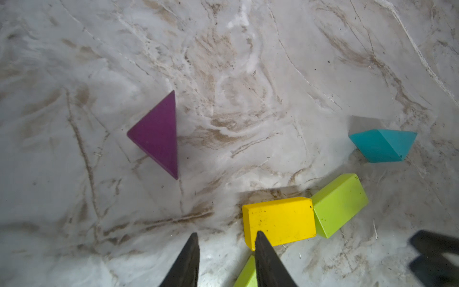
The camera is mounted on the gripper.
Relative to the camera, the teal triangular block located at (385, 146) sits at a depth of 16 cm.
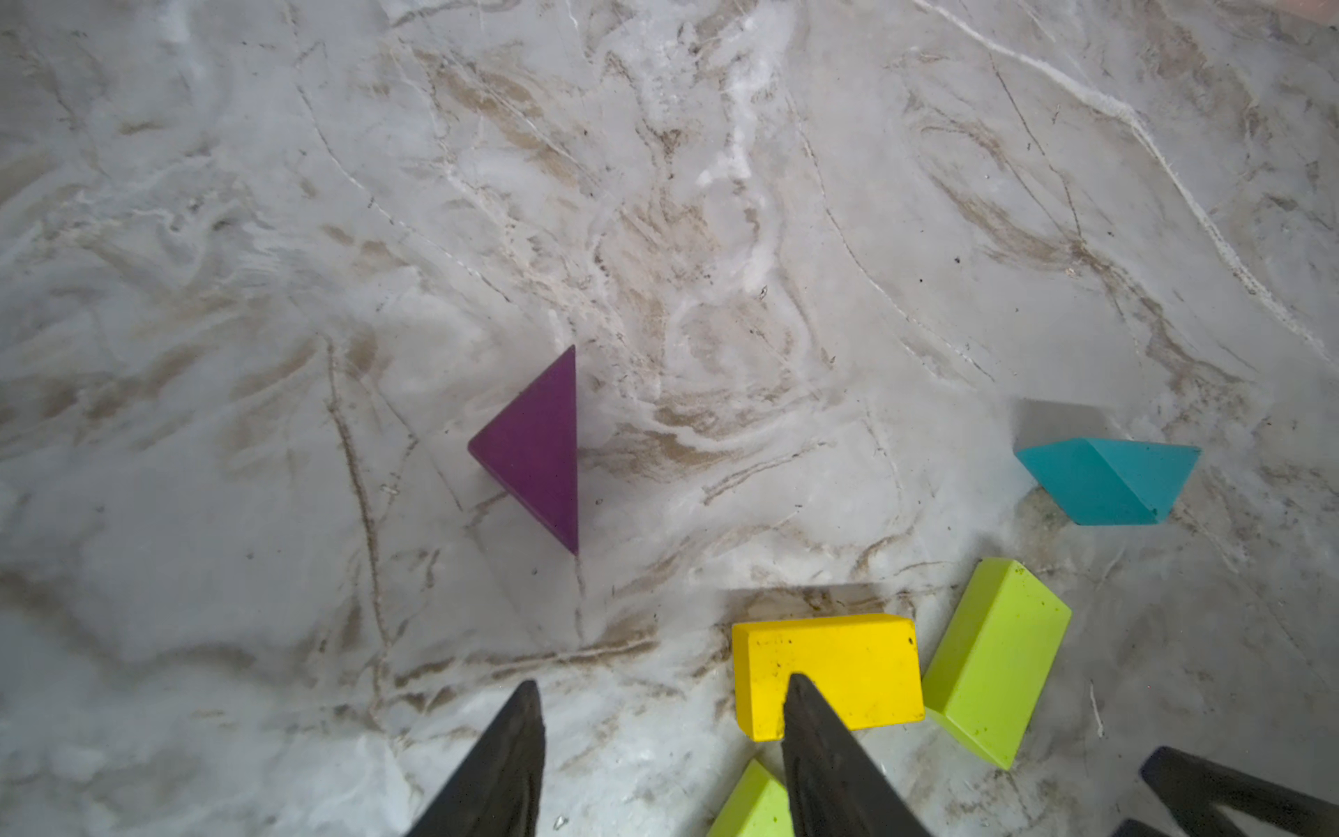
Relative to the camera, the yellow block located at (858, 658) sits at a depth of 15 cm.
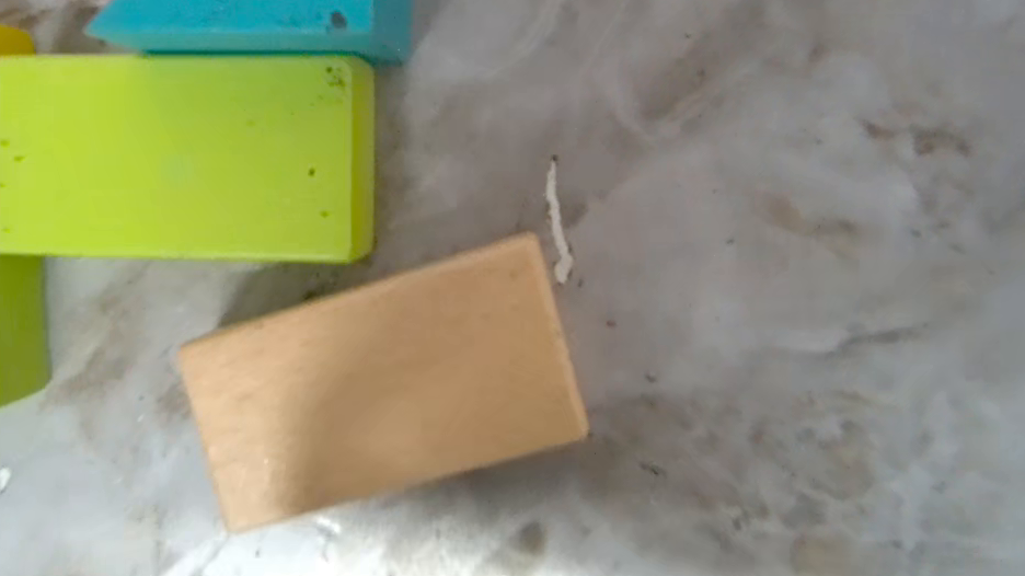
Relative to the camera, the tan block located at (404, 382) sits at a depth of 11 cm.
